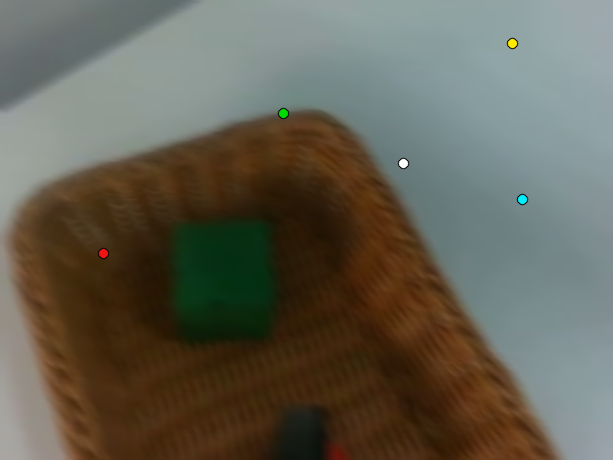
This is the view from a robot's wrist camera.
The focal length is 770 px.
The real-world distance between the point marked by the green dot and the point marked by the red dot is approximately 12.8 cm.
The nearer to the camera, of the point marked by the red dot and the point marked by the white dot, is the point marked by the red dot.
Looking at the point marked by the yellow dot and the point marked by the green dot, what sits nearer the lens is the point marked by the green dot.
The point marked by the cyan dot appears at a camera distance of 49.8 cm.
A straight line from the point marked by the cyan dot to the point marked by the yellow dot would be 13.7 cm long.
